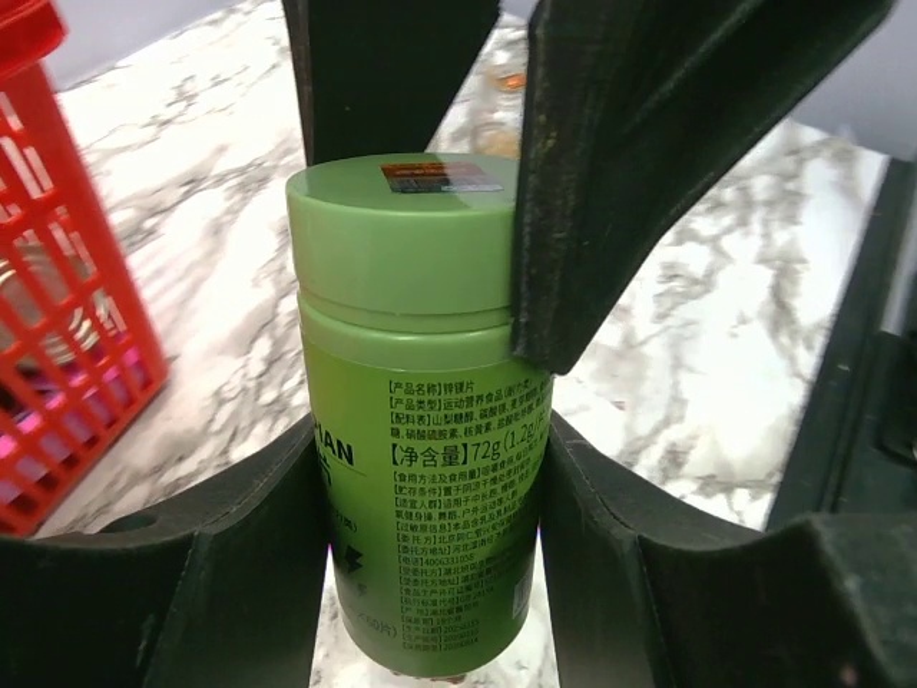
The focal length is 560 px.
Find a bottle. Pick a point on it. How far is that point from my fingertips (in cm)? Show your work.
Where the fingertips would meet: pixel (438, 421), depth ≈ 14.9 cm
Bottle: pixel (431, 419), depth ≈ 9.1 cm
Forward = object depth − fingertip depth = 9.1 − 14.9 = -5.8 cm
Right of the fingertips ≈ 0.1 cm
Down from the fingertips ≈ -0.8 cm
Distance = √(forward² + right² + down²) = √((-5.8)² + 0.1² + (-0.8)²) = 5.9 cm
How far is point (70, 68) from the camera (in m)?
0.542
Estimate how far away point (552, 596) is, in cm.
11.9
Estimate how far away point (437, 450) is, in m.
0.094
